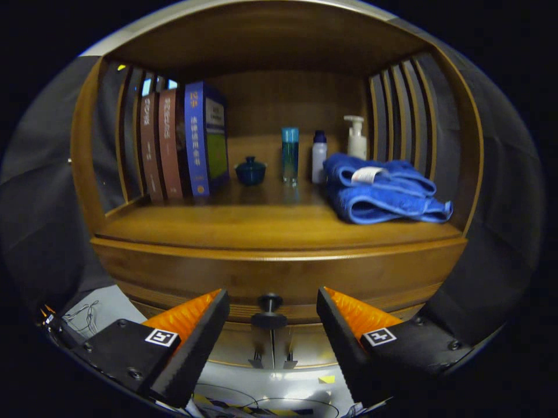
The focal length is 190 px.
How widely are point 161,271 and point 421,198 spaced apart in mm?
343

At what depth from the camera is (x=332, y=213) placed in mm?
255

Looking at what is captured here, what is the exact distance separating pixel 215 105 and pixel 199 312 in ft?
1.48

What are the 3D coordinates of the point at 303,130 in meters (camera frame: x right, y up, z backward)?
(0.066, 0.244, -0.471)

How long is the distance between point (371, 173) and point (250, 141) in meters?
0.37

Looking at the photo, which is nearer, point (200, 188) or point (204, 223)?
point (204, 223)

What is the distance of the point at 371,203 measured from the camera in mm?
224

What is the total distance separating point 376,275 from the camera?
0.17 metres

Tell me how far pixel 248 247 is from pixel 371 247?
12.4 cm

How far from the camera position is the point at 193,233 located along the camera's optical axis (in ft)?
0.68

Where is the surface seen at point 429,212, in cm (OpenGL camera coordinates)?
(21.5, -0.2, -20.8)

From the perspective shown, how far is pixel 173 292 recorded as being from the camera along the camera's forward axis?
18.7 cm

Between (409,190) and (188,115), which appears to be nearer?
(409,190)

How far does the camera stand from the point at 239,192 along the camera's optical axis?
371mm

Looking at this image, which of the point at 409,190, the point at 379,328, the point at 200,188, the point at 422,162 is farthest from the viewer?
the point at 200,188

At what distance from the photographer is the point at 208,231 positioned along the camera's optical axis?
21.2 cm

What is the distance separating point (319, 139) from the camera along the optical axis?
1.284 feet

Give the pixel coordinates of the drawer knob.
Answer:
[270,311]
